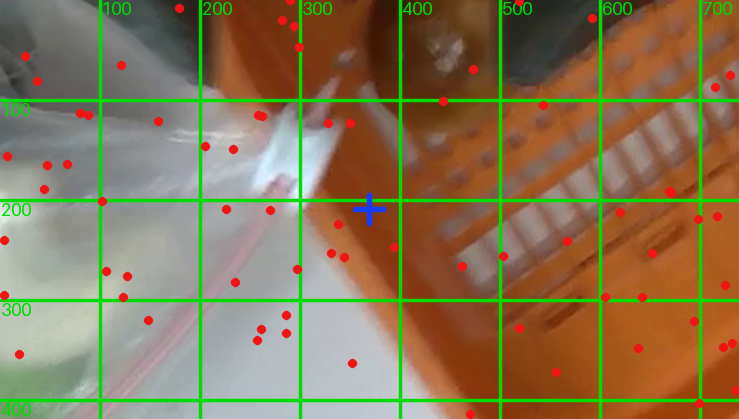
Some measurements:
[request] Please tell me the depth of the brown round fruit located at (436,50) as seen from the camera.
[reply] about 372 mm
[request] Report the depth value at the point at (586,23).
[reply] about 111 mm
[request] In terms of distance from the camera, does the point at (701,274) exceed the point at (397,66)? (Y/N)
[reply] Y
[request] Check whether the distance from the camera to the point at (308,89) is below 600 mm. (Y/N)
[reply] Y
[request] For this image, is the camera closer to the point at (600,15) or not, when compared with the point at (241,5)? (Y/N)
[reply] Y
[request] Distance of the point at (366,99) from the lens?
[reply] about 401 mm
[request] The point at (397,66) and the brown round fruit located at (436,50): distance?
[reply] about 18 mm
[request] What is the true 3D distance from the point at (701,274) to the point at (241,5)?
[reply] about 281 mm
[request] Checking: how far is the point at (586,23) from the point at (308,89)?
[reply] about 287 mm
